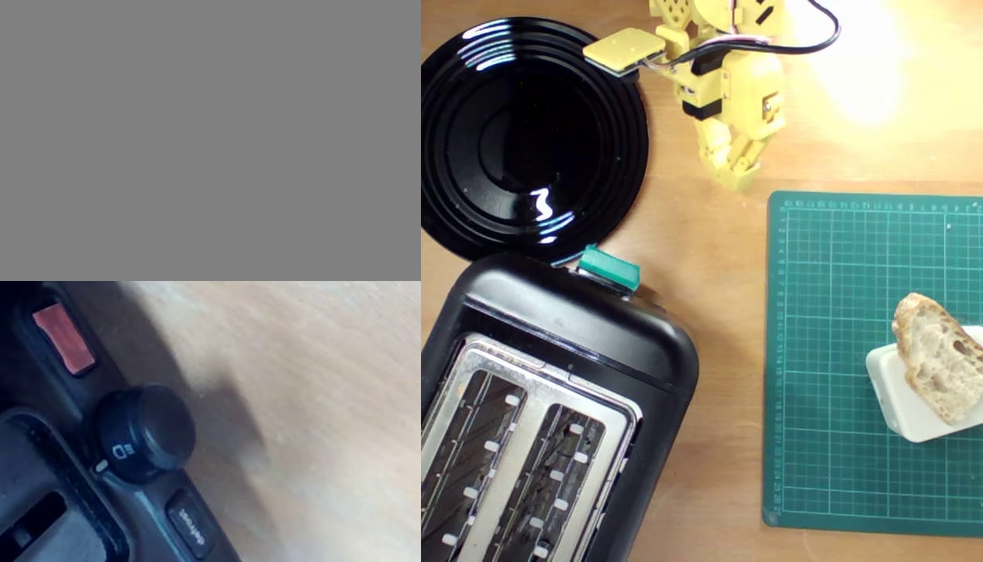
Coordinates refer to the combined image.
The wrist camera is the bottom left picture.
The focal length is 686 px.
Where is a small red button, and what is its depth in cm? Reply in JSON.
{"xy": [63, 338], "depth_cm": 25.9}
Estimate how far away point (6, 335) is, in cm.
24.2
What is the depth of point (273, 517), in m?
0.348
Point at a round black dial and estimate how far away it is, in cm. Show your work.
Location: (140, 431)
Endpoints: (98, 451), (189, 413)
Size in pixels = √((189 − 98)² + (451 − 413)²) = 99 px
Real size ≈ 3.8 cm
Distance from the camera = focal length × real size ÷ size in pixels = 686 × 3.8 ÷ 99 = 26.3 cm
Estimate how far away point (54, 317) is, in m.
0.259
